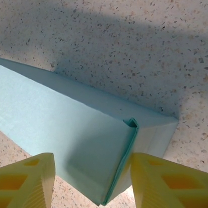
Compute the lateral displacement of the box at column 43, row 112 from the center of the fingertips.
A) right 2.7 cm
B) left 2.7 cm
B
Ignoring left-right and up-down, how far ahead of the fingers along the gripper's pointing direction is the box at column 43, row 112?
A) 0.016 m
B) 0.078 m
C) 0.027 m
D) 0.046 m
C
